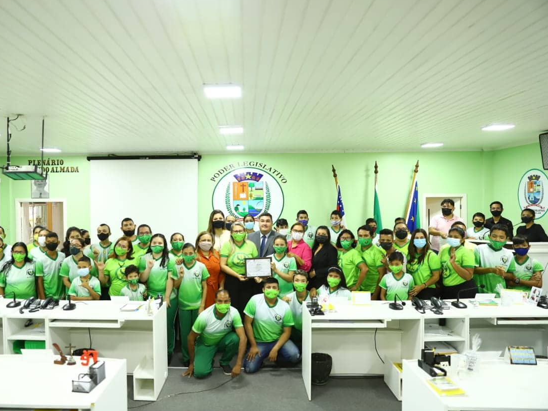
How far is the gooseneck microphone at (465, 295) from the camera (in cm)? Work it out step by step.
Edges: (451, 305), (476, 286)
True size across the line of sight: about 32.9 cm
Size in pixels = sqrt((476 - 451)^2 + (305 - 286)^2) = 31 px
Focal length: about 370 px
Distance from the camera = focal length * true size / size in pixels = 370 * 32.9 / 31 = 392.7 cm
